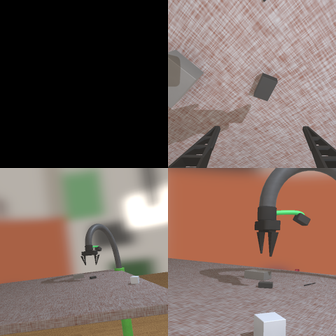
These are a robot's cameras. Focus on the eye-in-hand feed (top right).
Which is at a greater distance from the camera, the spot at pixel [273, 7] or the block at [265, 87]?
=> block at [265, 87]
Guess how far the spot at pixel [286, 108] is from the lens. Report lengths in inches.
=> 9.7
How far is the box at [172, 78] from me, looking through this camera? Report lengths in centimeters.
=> 20.2
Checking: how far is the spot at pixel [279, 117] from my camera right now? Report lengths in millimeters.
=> 259
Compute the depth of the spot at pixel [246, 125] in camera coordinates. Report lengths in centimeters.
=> 27.8
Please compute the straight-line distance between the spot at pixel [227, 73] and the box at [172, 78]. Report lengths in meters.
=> 0.086
